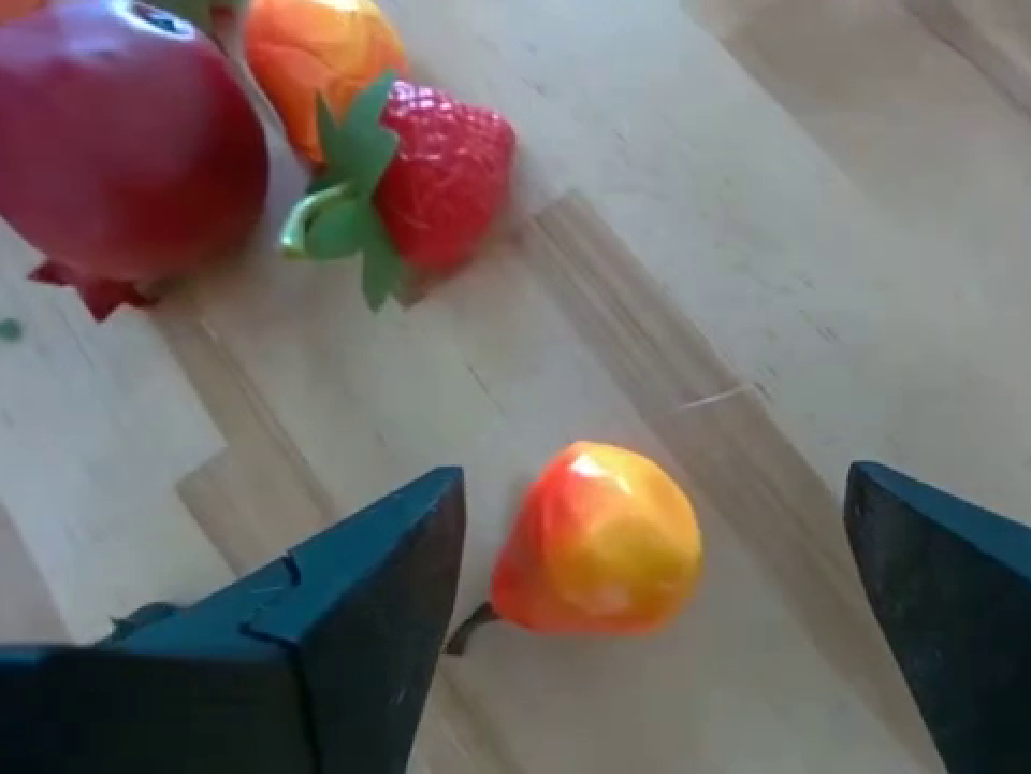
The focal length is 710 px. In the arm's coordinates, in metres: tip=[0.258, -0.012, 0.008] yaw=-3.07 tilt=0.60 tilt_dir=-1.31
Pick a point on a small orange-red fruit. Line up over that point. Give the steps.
Small orange-red fruit: pixel (600, 536)
Spot straight below the gripper: (672, 503)
Error right in the image ≈ -0.010 m
Error up in the image ≈ -0.005 m
Image right, in the arm's axes = (cos(yaw), sin(yaw)) = (cos(-3.07), sin(-3.07)) = (-0.997, -0.072)
Image up, in the arm's axes = (-sin(yaw), cos(yaw)) = (0.072, -0.997)
Move = error right × image right + error up × image up = -0.010 × (-0.997, -0.072) + (-0.005) × (0.072, -0.997) = (0.010, 0.006) m
Goal = tip + move = (0.258, -0.012) + (0.010, 0.006) = (0.268, -0.006) m
Distance to move = √(0.010² + 0.006²) = 0.012 m
Lined up before the move (within 0.02 m)? 0.012 < 0.02, so yes
